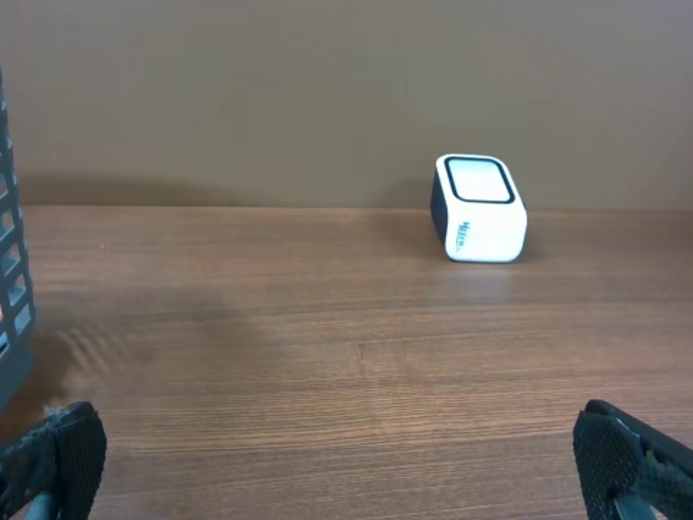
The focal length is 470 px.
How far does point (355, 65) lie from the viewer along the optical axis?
560 mm

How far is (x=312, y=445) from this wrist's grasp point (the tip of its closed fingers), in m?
0.226

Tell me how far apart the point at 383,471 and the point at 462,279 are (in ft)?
0.837

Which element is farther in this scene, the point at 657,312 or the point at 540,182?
the point at 540,182

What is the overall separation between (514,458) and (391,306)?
178mm

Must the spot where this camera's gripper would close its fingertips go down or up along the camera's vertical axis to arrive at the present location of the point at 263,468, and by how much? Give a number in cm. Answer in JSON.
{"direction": "down", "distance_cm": 9.4}

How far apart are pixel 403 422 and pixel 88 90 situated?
1.674 ft

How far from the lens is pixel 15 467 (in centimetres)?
7.0

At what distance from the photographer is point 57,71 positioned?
52.8 centimetres

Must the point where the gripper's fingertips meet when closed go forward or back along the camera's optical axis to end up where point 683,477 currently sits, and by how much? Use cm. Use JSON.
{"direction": "back", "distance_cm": 2.9}

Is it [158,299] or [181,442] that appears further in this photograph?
[158,299]

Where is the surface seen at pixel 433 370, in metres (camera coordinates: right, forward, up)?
(0.069, 0.373, -0.088)

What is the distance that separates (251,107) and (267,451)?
41.9 centimetres

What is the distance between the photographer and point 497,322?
433mm

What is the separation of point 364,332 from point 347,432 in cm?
11.0

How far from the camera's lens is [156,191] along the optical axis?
0.615m

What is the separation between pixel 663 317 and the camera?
0.459 meters

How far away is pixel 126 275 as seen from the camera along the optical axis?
18.30 inches

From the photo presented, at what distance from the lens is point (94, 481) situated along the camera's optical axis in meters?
0.092

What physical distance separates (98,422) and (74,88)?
0.568 m

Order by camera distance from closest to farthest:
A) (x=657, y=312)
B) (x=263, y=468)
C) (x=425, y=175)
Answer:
(x=263, y=468) < (x=657, y=312) < (x=425, y=175)

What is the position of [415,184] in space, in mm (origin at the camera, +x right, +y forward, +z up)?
(94, 646, 104)

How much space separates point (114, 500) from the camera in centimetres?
26.2

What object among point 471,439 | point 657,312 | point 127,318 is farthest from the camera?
point 657,312

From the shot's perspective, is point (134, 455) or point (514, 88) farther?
point (514, 88)

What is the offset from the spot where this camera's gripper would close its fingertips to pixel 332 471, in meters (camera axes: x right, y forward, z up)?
(-0.007, 0.192, -0.096)

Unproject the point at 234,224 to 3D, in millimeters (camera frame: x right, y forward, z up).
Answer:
(-138, 577, 44)
